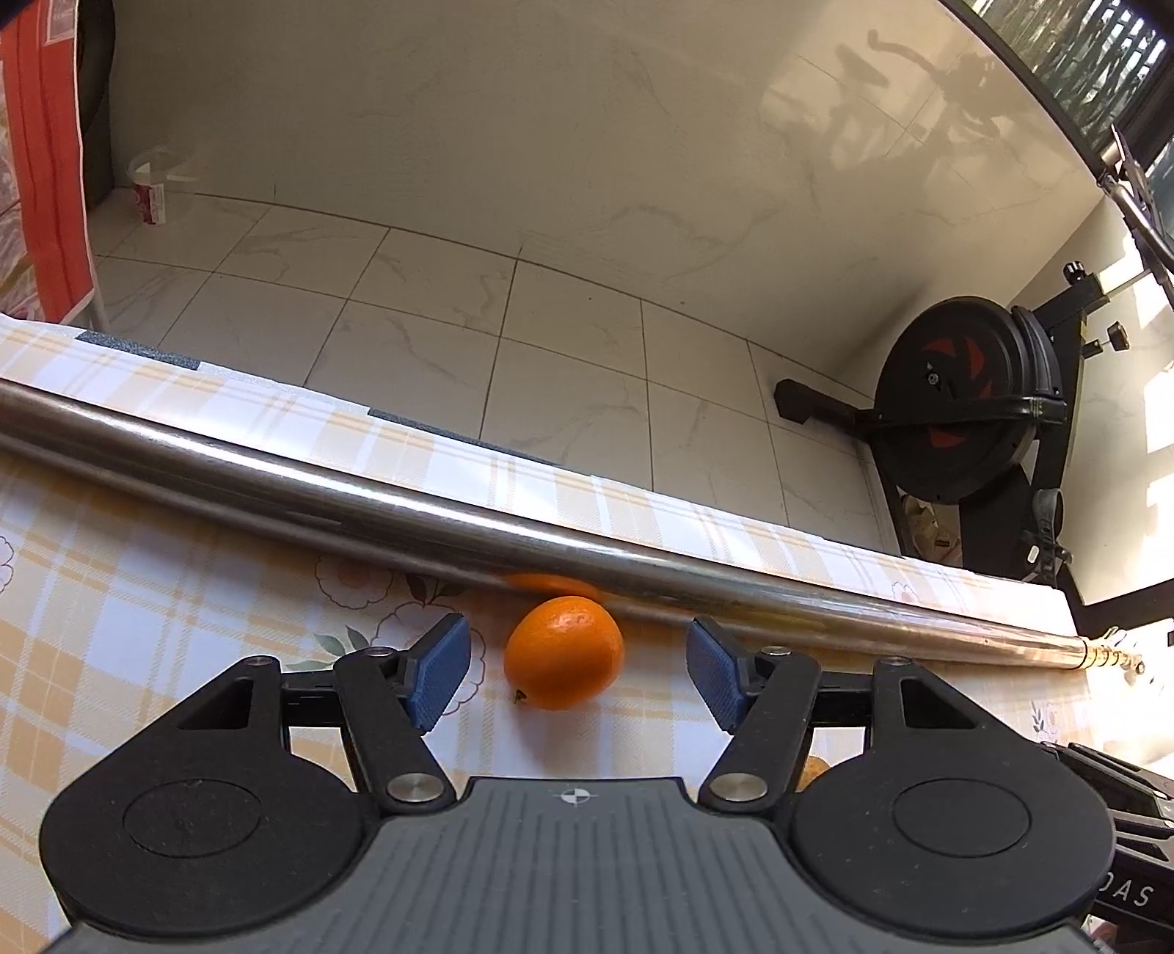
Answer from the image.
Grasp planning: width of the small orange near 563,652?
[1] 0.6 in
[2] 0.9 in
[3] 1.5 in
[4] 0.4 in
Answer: 3
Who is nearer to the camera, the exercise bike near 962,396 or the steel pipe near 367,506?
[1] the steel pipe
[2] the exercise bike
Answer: 1
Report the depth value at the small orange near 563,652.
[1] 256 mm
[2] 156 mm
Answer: 2
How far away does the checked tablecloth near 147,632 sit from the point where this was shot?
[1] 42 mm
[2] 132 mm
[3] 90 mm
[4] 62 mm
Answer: 2
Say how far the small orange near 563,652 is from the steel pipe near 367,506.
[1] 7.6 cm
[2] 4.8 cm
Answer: 1
